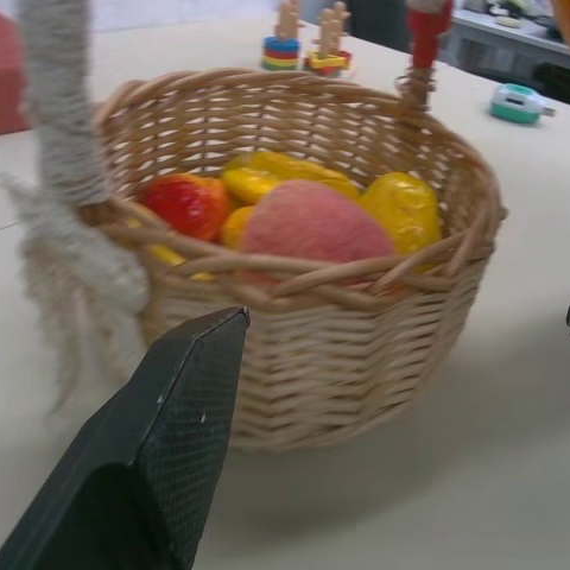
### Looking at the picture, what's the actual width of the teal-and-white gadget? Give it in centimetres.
4.9

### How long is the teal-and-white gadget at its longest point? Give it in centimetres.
8.8

